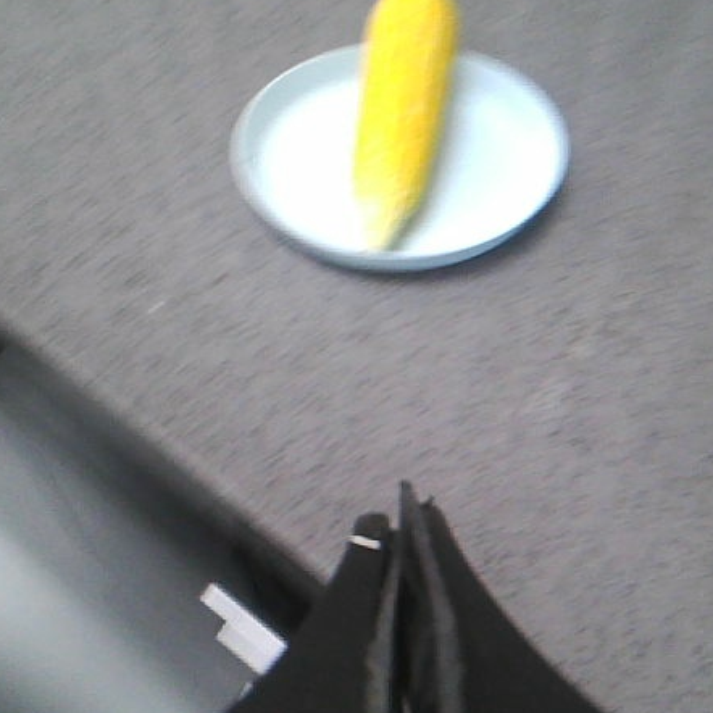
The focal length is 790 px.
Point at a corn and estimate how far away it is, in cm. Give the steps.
Position in the image: (413, 21)
Endpoints: (359, 110), (442, 122)
Size in the image = √((442 - 359)² + (122 - 110)²) = 84 px
Real size ≈ 4.6 cm
Distance from the camera = focal length × real size / size in the image = 790 × 4.6 / 84 = 43.3 cm
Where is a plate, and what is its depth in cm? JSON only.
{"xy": [502, 158], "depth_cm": 47.1}
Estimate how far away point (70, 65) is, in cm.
51.8
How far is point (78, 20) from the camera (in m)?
0.55
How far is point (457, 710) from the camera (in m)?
0.07
